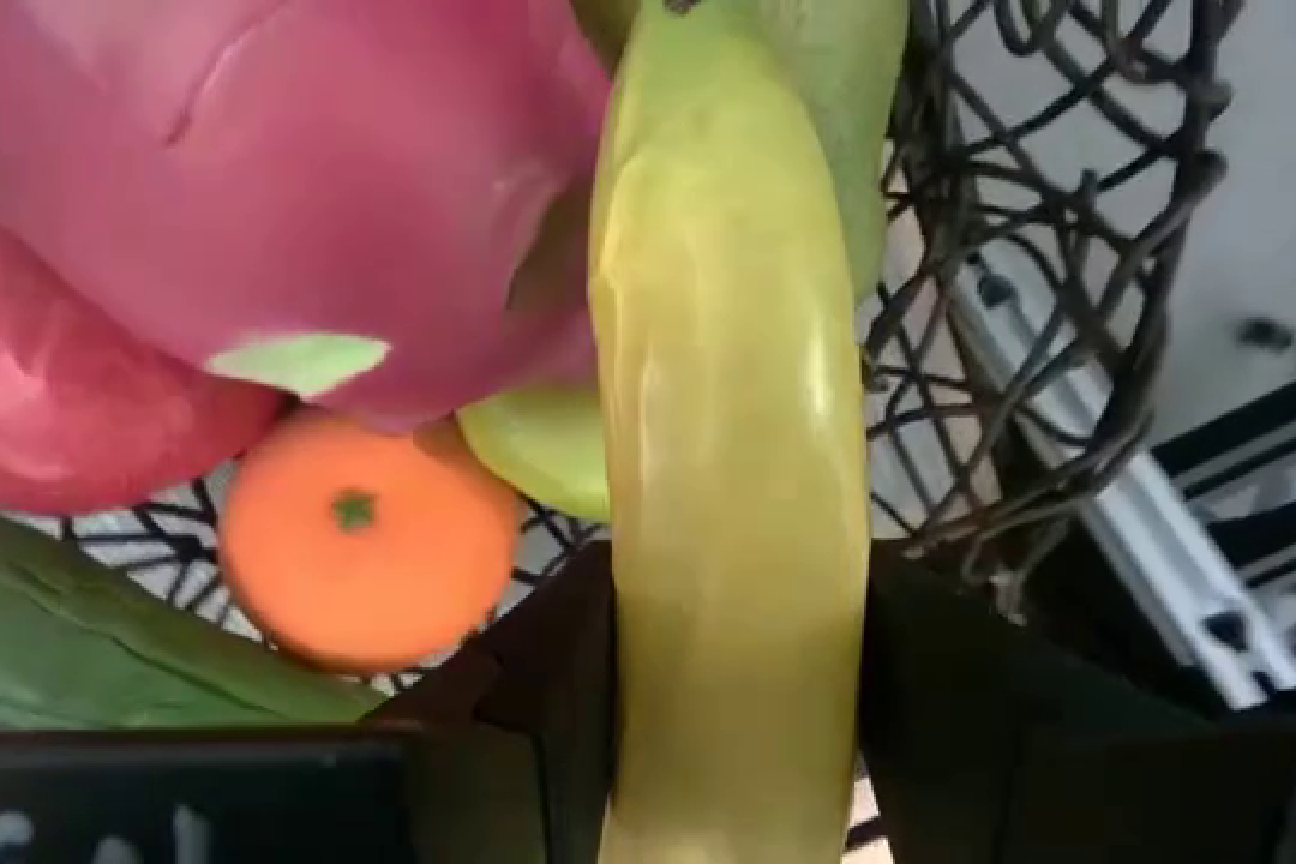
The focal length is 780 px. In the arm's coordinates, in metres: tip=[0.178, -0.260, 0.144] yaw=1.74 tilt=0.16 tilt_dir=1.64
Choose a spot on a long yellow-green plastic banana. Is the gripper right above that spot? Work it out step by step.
Long yellow-green plastic banana: pixel (733, 457)
Going straight down, the gripper lands at: (722, 575)
Gap right in the picture ≈ -0.004 m
Gap up in the picture ≈ 0.026 m
Picture right, in the arm's axes = (cos(yaw), sin(yaw)) = (cos(1.74), sin(1.74)) = (-0.168, 0.986)
Picture up, in the arm's axes = (-sin(yaw), cos(yaw)) = (-0.986, -0.168)
Move = gap right × picture right + gap up × picture up = -0.004 × (-0.168, 0.986) + 0.026 × (-0.986, -0.168) = (-0.025, -0.008) m
New position = tip + move = (0.178, -0.260) + (-0.025, -0.008) = (0.153, -0.268) m
Length of the move = √((-0.025)² + (-0.008)²) = 0.026 m
Lined up (within 0.02 m)? 0.026 ≥ 0.02, so no
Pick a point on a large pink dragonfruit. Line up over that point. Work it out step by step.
Large pink dragonfruit: pixel (286, 178)
Going straight down, the gripper lands at: (722, 575)
Gap right in the picture ≈ -0.056 m
Gap up in the picture ≈ 0.053 m
Picture right, in the arm's axes = (cos(yaw), sin(yaw)) = (cos(1.74), sin(1.74)) = (-0.168, 0.986)
Picture up, in the arm's axes = (-sin(yaw), cos(yaw)) = (-0.986, -0.168)
Move = gap right × picture right + gap up × picture up = -0.056 × (-0.168, 0.986) + 0.053 × (-0.986, -0.168) = (-0.043, -0.064) m
New position = tip + move = (0.178, -0.260) + (-0.043, -0.064) = (0.135, -0.324) m
Length of the move = √((-0.043)² + (-0.064)²) = 0.077 m
Lined up to begin with (within 0.02 m)? 0.077 ≥ 0.02, so no
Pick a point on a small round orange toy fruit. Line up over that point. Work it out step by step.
Small round orange toy fruit: pixel (363, 538)
Going straight down, the gripper lands at: (722, 575)
Gap right in the picture ≈ -0.067 m
Gap up in the picture ≈ -0.031 m (as if seen from straight overhead; perspective puts the point's pixel above the landing spot)
Picture right, in the arm's axes = (cos(yaw), sin(yaw)) = (cos(1.74), sin(1.74)) = (-0.168, 0.986)
Picture up, in the arm's axes = (-sin(yaw), cos(yaw)) = (-0.986, -0.168)
Move = gap right × picture right + gap up × picture up = -0.067 × (-0.168, 0.986) + (-0.031) × (-0.986, -0.168) = (0.042, -0.061) m
New position = tip + move = (0.178, -0.260) + (0.042, -0.061) = (0.220, -0.321) m
Length of the move = √(0.042² + (-0.061)²) = 0.074 m
Lined up to begin with (within 0.02 m)? 0.074 ≥ 0.02, so no
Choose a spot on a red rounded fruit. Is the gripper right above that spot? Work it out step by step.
Red rounded fruit: pixel (42, 382)
Going straight down, the gripper lands at: (722, 575)
Gap right in the picture ≈ -0.120 m
Gap up in the picture ≈ 0.013 m
Picture right, in the arm's axes = (cos(yaw), sin(yaw)) = (cos(1.74), sin(1.74)) = (-0.168, 0.986)
Picture up, in the arm's axes = (-sin(yaw), cos(yaw)) = (-0.986, -0.168)
Move = gap right × picture right + gap up × picture up = -0.120 × (-0.168, 0.986) + 0.013 × (-0.986, -0.168) = (0.007, -0.121) m
New position = tip + move = (0.178, -0.260) + (0.007, -0.121) = (0.185, -0.381) m
Length of the move = √(0.007² + (-0.121)²) = 0.121 m
Lined up (within 0.02 m)? 0.121 ≥ 0.02, so no
